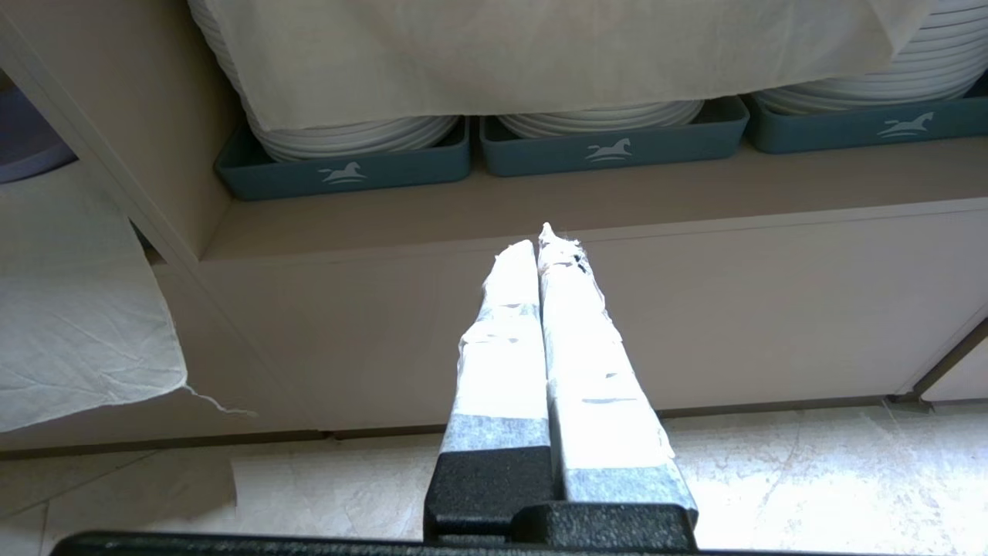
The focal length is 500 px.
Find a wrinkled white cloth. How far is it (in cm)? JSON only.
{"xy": [341, 60], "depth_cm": 38.6}
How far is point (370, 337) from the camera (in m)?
0.543
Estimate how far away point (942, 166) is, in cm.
44.5
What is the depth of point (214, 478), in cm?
73.7
